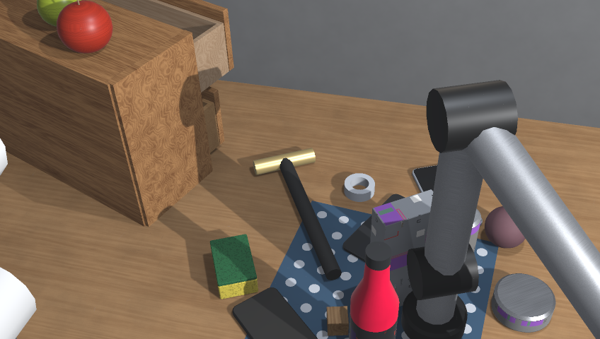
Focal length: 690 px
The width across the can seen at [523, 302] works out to 83 millimetres.
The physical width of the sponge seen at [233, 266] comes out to 58 millimetres.
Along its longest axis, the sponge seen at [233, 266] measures 94 millimetres.
